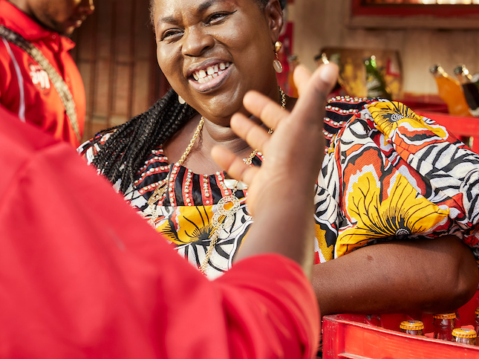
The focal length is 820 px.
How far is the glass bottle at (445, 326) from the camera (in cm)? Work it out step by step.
Edges: (445, 312), (445, 340)
Physical span ≈ 5.6 cm
Span in pixels = 340 − 312 = 28 px
Distance from the camera = focal length × physical span ÷ span in pixels = 820 × 5.6 ÷ 28 = 164.0 cm
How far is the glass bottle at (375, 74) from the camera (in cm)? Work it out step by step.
Edges: (371, 55), (386, 98)
Physical span ≈ 21.8 cm
Span in pixels = √((386 − 371)² + (98 − 55)²) = 46 px
Distance from the camera = focal length × physical span ÷ span in pixels = 820 × 21.8 ÷ 46 = 388.6 cm
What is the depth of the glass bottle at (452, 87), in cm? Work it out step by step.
Edges: (437, 64), (462, 116)
Physical span ≈ 26.2 cm
Span in pixels = √((462 − 437)² + (116 − 64)²) = 58 px
Distance from the camera = focal length × physical span ÷ span in pixels = 820 × 26.2 ÷ 58 = 370.4 cm
